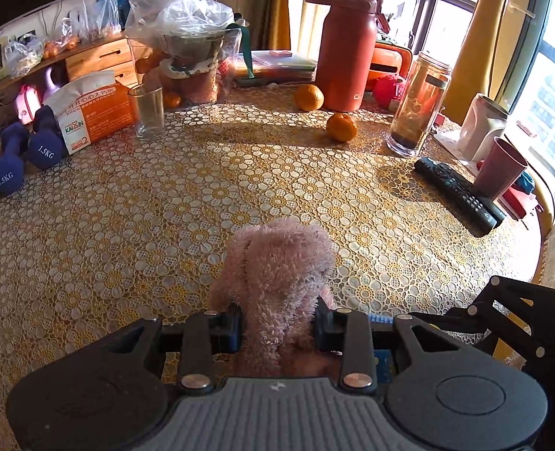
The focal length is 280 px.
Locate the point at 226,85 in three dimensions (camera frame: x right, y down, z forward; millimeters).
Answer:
(-98, -271, 478)

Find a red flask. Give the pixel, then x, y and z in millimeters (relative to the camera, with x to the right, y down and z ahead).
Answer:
[345,54], at (121, -308, 417)

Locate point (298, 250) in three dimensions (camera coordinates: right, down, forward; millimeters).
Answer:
(9, 11, 117)

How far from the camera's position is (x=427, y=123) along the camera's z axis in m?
0.374

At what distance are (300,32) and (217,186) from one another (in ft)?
4.960

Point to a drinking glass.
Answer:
(146, 111)

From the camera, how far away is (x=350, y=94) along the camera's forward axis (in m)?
0.474

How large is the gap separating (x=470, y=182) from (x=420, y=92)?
7.93 inches

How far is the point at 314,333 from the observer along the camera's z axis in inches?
4.05

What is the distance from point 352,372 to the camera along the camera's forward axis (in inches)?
2.43

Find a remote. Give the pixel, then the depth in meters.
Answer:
[459,196], 0.351 meters

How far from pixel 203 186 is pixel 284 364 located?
25.7cm

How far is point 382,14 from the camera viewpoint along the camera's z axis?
37.3 cm

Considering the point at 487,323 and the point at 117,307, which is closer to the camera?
the point at 487,323

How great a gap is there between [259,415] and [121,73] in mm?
1707

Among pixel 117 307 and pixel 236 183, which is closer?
pixel 117 307

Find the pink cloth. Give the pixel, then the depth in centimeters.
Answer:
(280, 261), 11.6 centimeters

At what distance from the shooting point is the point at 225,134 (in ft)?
1.326

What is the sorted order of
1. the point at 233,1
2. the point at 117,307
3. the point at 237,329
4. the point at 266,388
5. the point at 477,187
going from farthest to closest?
1. the point at 233,1
2. the point at 477,187
3. the point at 117,307
4. the point at 237,329
5. the point at 266,388

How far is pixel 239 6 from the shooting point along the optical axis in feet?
4.115

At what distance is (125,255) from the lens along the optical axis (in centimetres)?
24.7

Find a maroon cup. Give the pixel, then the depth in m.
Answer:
(500, 168), 0.329 m

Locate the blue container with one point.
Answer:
(380, 318)
